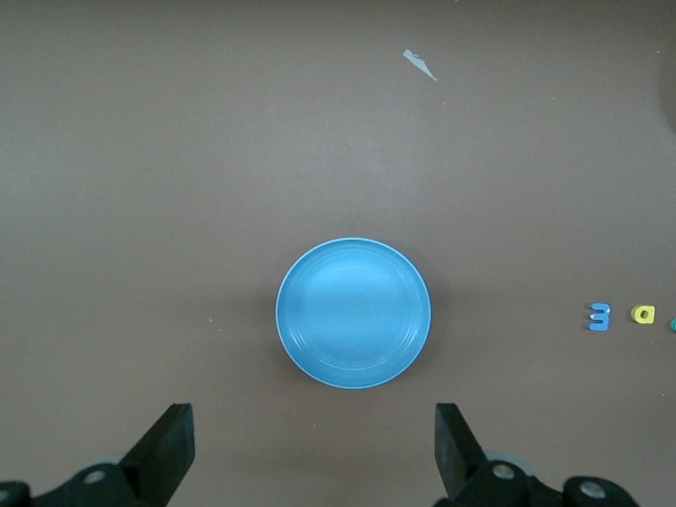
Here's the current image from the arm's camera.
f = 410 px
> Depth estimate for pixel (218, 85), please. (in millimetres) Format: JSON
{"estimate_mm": 521}
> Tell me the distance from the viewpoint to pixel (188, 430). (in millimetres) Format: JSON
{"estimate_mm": 146}
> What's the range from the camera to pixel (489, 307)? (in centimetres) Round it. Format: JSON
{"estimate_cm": 54}
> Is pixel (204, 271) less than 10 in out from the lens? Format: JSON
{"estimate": false}
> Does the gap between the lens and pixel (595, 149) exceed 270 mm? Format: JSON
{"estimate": true}
